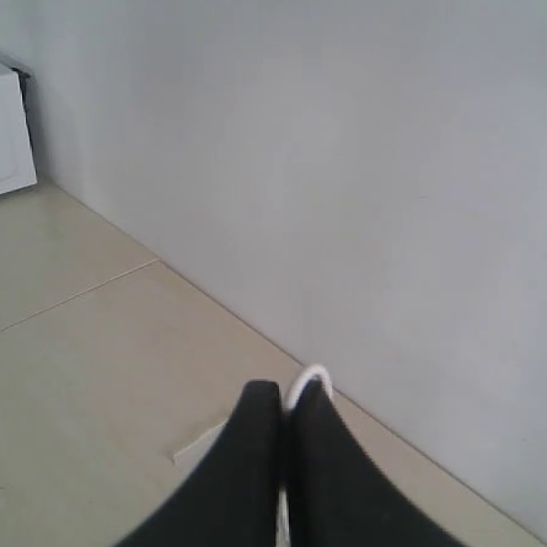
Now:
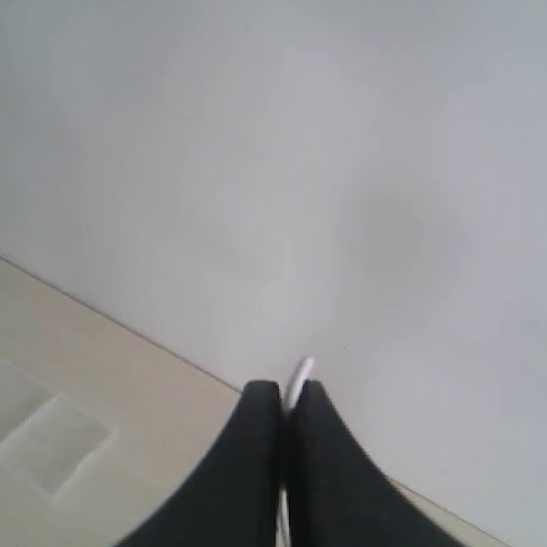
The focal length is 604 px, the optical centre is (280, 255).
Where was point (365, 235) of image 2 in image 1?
out of view
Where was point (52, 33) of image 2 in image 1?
[307, 122]
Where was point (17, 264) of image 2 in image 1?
[251, 325]
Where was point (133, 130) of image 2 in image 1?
[372, 208]
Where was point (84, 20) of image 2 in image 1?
[337, 109]
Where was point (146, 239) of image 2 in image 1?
[374, 311]
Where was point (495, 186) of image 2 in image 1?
out of view
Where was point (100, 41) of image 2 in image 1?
[349, 127]
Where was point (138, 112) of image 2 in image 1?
[379, 191]
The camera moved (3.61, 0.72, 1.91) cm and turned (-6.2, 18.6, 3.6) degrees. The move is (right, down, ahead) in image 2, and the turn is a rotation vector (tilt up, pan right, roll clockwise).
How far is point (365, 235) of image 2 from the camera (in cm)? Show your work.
Same point in image 1: out of view, so can't triangulate
Estimated depth ≈ 60.9 cm
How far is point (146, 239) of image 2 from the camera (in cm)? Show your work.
Same point in image 1: (374, 311)
Lens distortion: small
Without the rotation = (374, 311) rotated by (6.2, -18.6, -3.6) degrees = (177, 245)
Parallax in x = 177 − 146 = 31 px
Pixels from centre = 177 − 280 = -103 px
Depth = (focal length × move right − pixels from centre × move ahead) ÷ parallax = (604 × 3.61 − (-103) × 1.91) ÷ 31 = (2180.44 − (-196.73)) ÷ 31 = 2377.17 ÷ 31 = 76.7 cm
